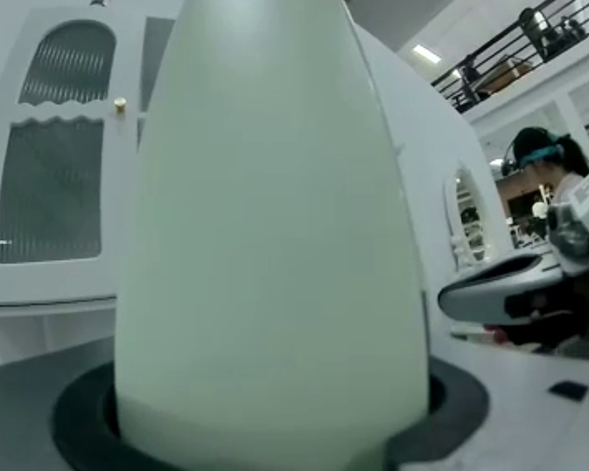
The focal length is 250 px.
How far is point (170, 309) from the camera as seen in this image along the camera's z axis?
0.204ft

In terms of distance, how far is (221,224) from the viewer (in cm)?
6.8

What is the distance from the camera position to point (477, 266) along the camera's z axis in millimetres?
1071

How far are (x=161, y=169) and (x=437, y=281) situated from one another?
129.4 centimetres

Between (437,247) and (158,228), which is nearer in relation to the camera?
(158,228)

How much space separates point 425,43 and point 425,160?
494.4 cm

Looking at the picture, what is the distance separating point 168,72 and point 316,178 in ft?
0.258

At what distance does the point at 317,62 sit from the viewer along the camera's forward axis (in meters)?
0.088

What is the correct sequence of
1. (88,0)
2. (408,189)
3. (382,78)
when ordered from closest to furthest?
1. (88,0)
2. (408,189)
3. (382,78)

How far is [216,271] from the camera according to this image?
65 mm

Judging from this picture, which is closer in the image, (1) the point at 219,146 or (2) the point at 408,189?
(1) the point at 219,146

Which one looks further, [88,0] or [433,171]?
[433,171]

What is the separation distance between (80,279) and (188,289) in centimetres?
37.2

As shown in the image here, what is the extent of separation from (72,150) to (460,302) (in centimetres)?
55.5

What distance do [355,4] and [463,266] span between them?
4.919 metres

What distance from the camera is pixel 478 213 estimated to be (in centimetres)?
149.3

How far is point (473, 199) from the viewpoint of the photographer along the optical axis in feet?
4.895

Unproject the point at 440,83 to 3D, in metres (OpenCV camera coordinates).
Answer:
(3.044, -2.950, 4.127)

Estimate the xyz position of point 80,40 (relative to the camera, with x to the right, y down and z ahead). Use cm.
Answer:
(-45.5, -40.0, 31.8)

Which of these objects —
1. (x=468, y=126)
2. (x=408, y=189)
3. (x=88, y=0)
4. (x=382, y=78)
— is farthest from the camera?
(x=468, y=126)

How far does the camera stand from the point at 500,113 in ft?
10.608

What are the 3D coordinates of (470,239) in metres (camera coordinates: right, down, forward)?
(1.038, 0.053, 1.342)

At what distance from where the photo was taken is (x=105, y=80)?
13.47 inches
